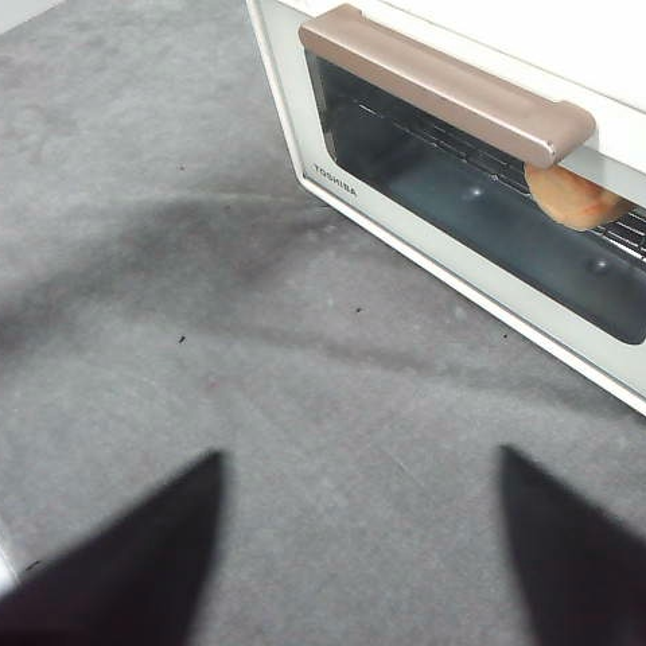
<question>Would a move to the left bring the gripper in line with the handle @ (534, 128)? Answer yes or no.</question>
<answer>No</answer>
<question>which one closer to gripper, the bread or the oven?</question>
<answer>Nearer: the oven</answer>
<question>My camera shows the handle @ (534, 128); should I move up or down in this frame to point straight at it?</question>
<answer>Up, in the camera frame.</answer>
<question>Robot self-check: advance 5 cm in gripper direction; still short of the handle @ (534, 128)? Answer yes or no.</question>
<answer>Yes</answer>
